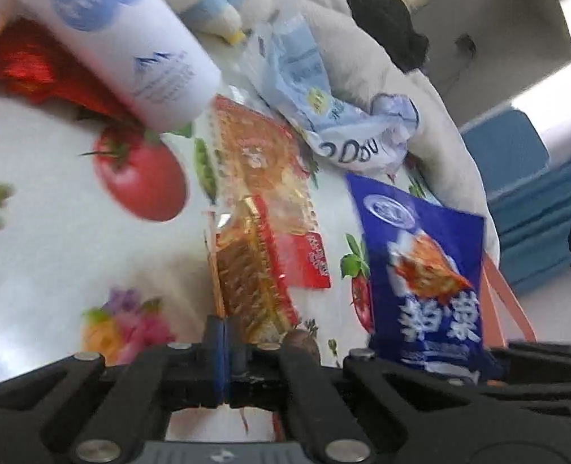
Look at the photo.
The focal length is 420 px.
I'm trying to figure out if the spot at <350, 162> or the spot at <442, 41> is closer to the camera. Which? Answer: the spot at <350, 162>
How far is the spot at <512, 226> beyond the spot at <414, 308> as seen from the camera? I need it in millimetres. Answer: approx. 2079 mm
What depth does the camera see the spot at <558, 304> at? I need it in millimetres. Answer: approx. 2032 mm
What's the z-distance of the spot at <309, 119> from the camera? I need it in millimetres. Answer: approx. 401 mm
How far does the camera sit from the spot at <262, 385>? I need it in millimetres. Answer: approx. 102 mm
Any idea how far the spot at <309, 119> is from the spot at <350, 162>? I need it in millimetres. Answer: approx. 67 mm
